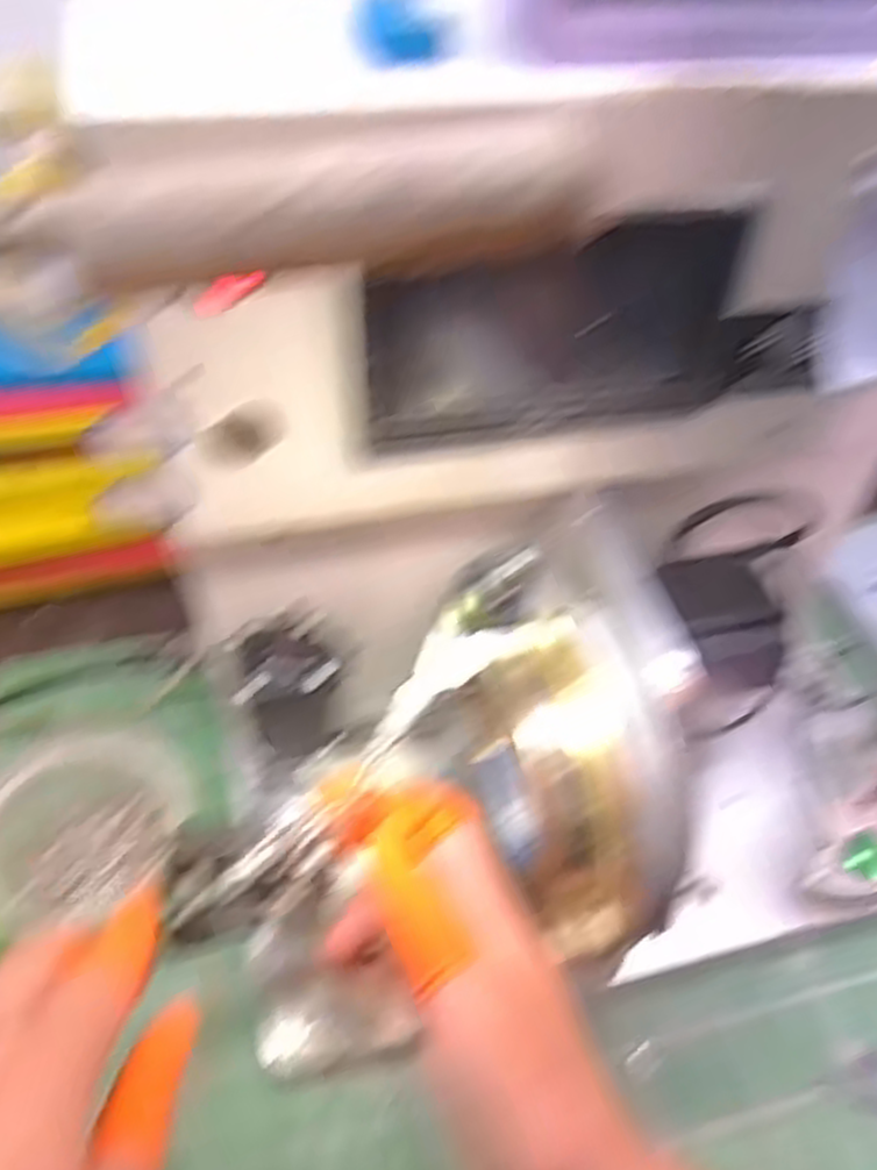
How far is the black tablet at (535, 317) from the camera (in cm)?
31.5
